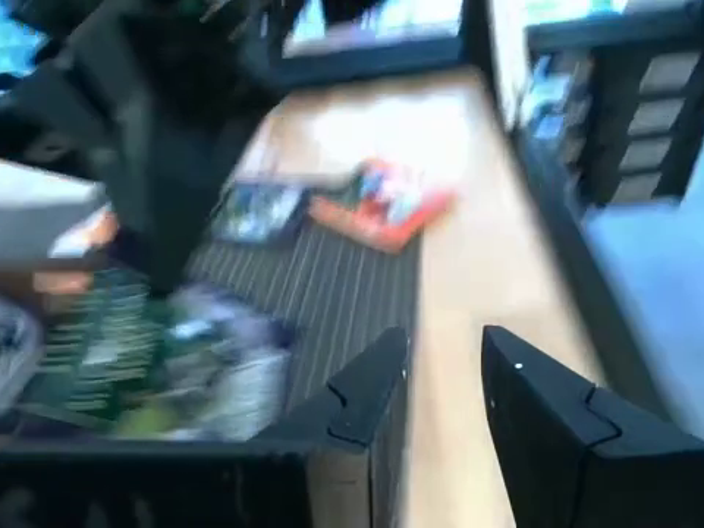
Prompt: Estimate the distance between the camera and the surface at x=638, y=385. I need it in millimetres.
Response: 188 mm

Prompt: The surface at x=618, y=414 and the surface at x=616, y=316: which one is nearer to the camera?
Response: the surface at x=618, y=414

Prompt: How far apart are the surface at x=616, y=316 and the surface at x=684, y=27 in real space, point to point? I need it in millimetres.
Response: 370 mm

Prompt: depth from camera for the surface at x=431, y=420
I need it in millimetres.
Response: 200 mm

Prompt: Can you tell me which is farther away, the surface at x=684, y=27 or the surface at x=317, y=220?
Response: the surface at x=684, y=27

Prompt: So how far is the surface at x=431, y=420 from the surface at x=638, y=385? I need it in millimetres.
Response: 89 mm

Prompt: In this picture, how far from the camera is the surface at x=669, y=314? I need it in millimetres.
Response: 1207 mm

